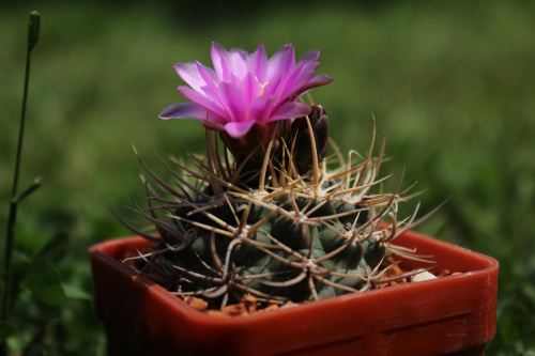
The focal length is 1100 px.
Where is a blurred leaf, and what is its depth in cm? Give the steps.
Pixel: (46, 283)
Opposite edges: (34, 261), (58, 306)
Size in the image = sqrt((58 - 34)^2 + (306 - 261)^2) = 51 px
True size: about 1.4 cm
Distance from the camera = focal length * true size / size in the image = 1100 * 1.4 / 51 = 30.2 cm
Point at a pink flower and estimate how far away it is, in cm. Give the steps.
Pixel: (245, 88)
Opposite edges: (162, 111), (329, 77)
Size in the image = sqrt((329 - 162)^2 + (111 - 77)^2) = 170 px
True size: about 3.8 cm
Distance from the camera = focal length * true size / size in the image = 1100 * 3.8 / 170 = 24.6 cm
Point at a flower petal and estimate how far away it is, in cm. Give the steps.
Pixel: (279, 70)
Opposite edges: (268, 94), (290, 45)
Size in the image = sqrt((290 - 268)^2 + (94 - 45)^2) = 54 px
True size: about 1.2 cm
Distance from the camera = focal length * true size / size in the image = 1100 * 1.2 / 54 = 24.4 cm
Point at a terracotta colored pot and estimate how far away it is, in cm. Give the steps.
Pixel: (308, 322)
Opposite edges: (100, 315), (494, 312)
Size in the image = sqrt((494 - 100)^2 + (315 - 312)^2) = 394 px
True size: about 8.6 cm
Distance from the camera = focal length * true size / size in the image = 1100 * 8.6 / 394 = 24.0 cm
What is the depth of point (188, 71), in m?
0.255
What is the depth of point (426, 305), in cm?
24.1
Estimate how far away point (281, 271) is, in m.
0.244
